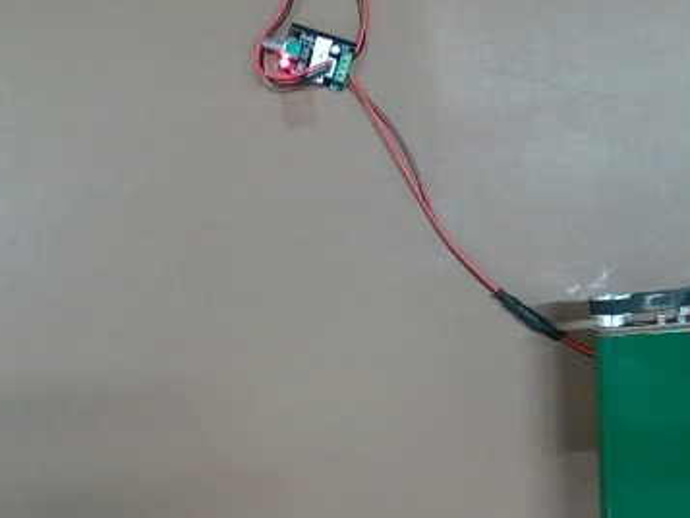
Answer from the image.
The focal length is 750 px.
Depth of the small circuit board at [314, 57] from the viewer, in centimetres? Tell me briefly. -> The camera is 55.0 cm from the small circuit board at [314, 57].
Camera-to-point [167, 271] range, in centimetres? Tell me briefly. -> That's 55.8 cm.
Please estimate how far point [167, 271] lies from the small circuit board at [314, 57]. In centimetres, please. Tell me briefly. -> That's roughly 18.8 cm.
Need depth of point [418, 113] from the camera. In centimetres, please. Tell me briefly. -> Depth: 56.2 cm.
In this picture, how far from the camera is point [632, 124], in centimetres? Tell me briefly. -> 56.7 cm, roughly.
